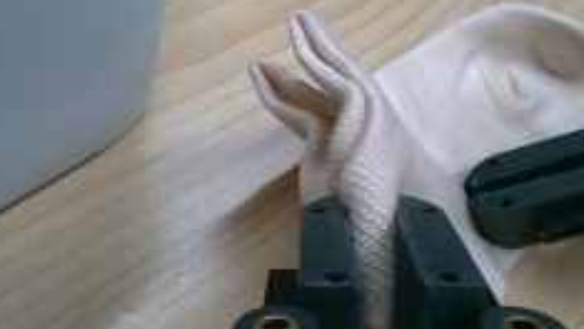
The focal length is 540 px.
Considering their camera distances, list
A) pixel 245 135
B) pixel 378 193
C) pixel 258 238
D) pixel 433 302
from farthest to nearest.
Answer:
1. pixel 245 135
2. pixel 258 238
3. pixel 378 193
4. pixel 433 302

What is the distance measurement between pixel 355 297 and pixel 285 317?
0.011 m

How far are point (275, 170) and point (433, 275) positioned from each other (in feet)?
0.333

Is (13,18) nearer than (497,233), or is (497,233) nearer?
(13,18)

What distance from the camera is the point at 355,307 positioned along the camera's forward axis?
0.243 ft

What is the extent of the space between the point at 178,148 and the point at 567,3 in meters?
0.233

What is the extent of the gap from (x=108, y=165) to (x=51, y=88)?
0.041 m

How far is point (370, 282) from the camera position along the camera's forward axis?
3.73 inches

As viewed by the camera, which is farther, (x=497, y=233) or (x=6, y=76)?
(x=497, y=233)

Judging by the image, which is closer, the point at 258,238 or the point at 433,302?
the point at 433,302

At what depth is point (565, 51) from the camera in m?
0.197

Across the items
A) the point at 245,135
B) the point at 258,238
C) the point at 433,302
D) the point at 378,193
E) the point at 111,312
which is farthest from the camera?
the point at 245,135

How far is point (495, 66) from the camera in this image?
0.206 meters

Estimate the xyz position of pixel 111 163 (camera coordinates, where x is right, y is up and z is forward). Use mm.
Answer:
(-52, 0, 159)

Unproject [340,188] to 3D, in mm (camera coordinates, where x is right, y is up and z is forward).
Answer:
(9, -5, 101)

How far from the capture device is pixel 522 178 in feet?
0.531

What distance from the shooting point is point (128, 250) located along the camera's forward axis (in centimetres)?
14.3

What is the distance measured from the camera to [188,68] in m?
0.190

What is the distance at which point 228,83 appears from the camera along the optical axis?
0.623ft

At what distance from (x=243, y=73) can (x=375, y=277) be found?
117 millimetres

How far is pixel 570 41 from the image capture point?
0.194m

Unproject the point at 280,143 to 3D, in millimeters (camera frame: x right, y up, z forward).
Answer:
(-3, 7, 180)

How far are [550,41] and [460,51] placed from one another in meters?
0.033
